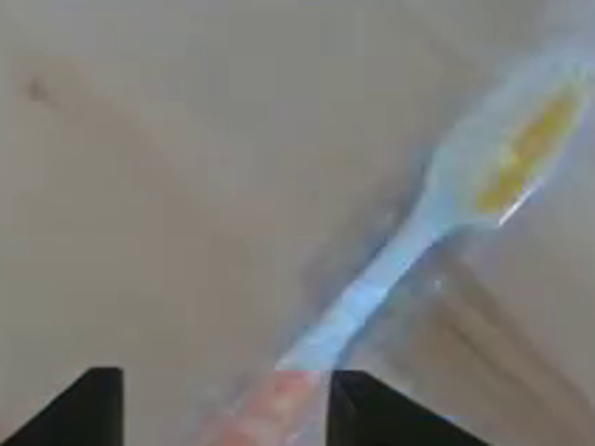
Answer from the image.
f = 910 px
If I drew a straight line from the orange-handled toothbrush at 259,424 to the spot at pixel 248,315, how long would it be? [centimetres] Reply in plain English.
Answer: In the real scene, the orange-handled toothbrush at 259,424 and the spot at pixel 248,315 are separated by 1.9 cm, point to point.
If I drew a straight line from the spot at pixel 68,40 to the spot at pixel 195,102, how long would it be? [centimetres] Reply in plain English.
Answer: In the real scene, the spot at pixel 68,40 and the spot at pixel 195,102 are separated by 2.2 cm, point to point.
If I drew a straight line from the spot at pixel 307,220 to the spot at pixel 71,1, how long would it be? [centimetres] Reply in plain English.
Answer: In the real scene, the spot at pixel 307,220 and the spot at pixel 71,1 are separated by 5.2 cm, point to point.
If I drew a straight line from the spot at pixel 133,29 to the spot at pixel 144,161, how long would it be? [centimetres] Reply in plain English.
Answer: In the real scene, the spot at pixel 133,29 and the spot at pixel 144,161 are separated by 2.1 cm, point to point.
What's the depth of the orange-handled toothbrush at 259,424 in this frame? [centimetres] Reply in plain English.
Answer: From where the picture was taken, the orange-handled toothbrush at 259,424 is about 15.6 cm away.
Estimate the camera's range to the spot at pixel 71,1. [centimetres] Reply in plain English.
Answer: The camera sees the spot at pixel 71,1 at a depth of 14.1 cm.
